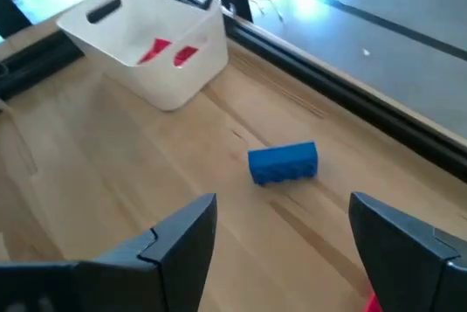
Is the separation between the blue block and the tool tip below 2.7 inches?
Answer: Nope
